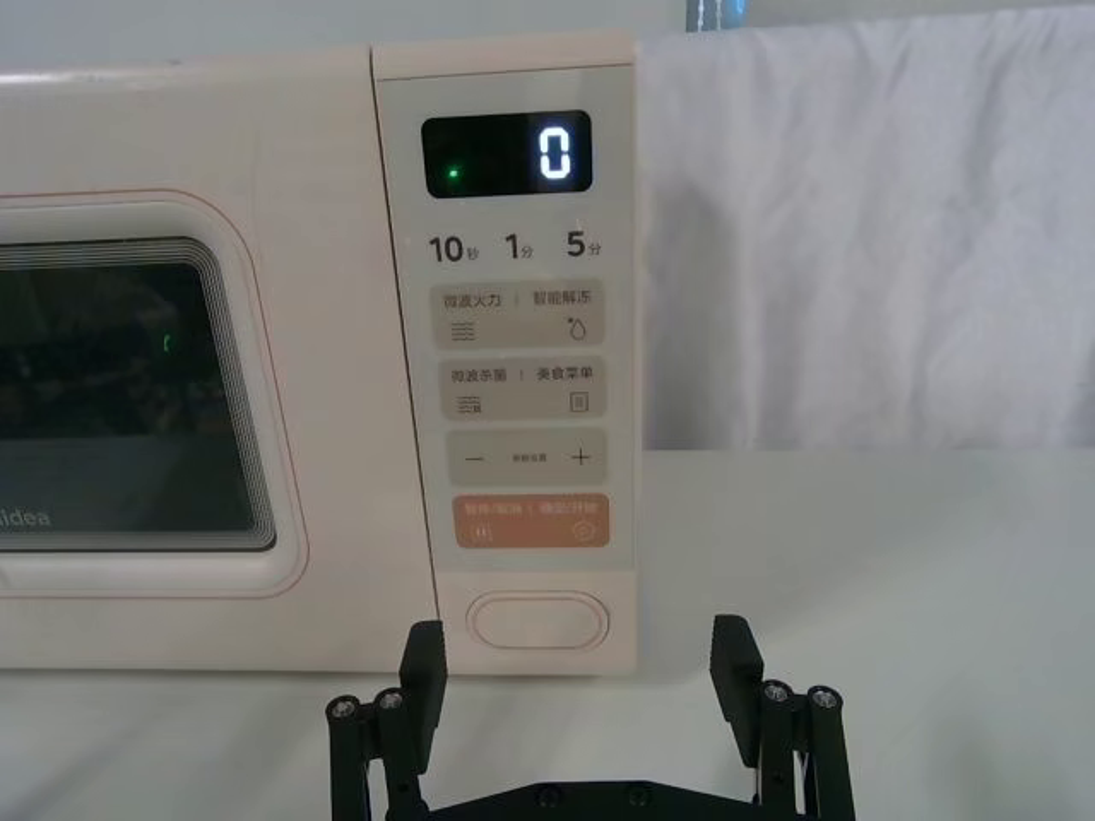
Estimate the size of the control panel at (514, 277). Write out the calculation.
Physical span ≈ 23.6 cm
Edge pixels: (502, 41), (535, 673)
Span in pixels = √((535 − 502)² + (673 − 41)²) = 633 px
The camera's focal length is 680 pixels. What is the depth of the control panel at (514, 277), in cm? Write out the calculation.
Distance from the camera = focal length × physical span / span in pixels = 680 × 23.6 / 633 = 25.4 cm
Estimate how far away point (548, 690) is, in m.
0.294
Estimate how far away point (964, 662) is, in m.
0.301
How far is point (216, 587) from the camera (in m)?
0.277
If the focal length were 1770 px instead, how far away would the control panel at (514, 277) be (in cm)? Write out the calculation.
Distance from the camera = focal length × physical span / span in pixels = 1770 × 23.6 / 633 = 66.0 cm
